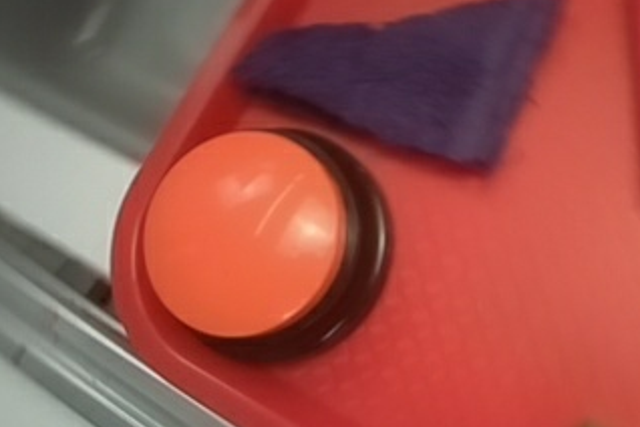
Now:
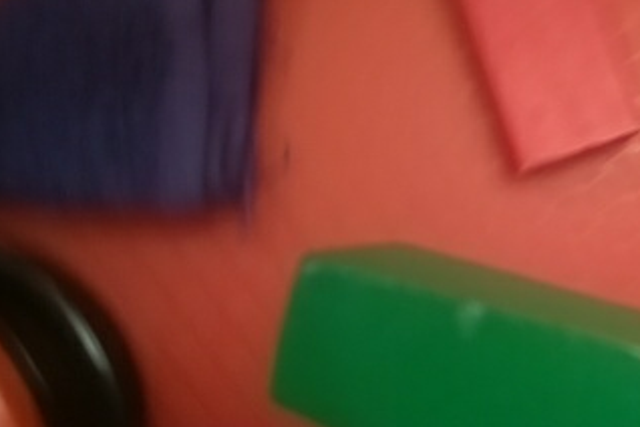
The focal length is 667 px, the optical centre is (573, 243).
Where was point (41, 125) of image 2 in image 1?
[395, 100]
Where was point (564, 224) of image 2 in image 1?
out of view
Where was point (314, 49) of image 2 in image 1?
[552, 103]
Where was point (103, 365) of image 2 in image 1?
[378, 239]
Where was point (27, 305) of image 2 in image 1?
[353, 190]
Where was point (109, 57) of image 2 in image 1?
[445, 75]
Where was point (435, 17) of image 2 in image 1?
[626, 104]
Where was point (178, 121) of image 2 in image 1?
[470, 119]
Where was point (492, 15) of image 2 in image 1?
out of view
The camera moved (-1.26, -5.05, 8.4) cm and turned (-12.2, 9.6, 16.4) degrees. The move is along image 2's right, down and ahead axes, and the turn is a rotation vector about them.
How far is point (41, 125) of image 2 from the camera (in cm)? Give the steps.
Match in image 1: (395, 100)
Lens distortion: too large to triangulate
Estimated depth ≈ 13.0 cm
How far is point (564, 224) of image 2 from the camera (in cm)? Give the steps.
Match in image 1: out of view, so can't triangulate
Estimated depth ≈ 15.3 cm
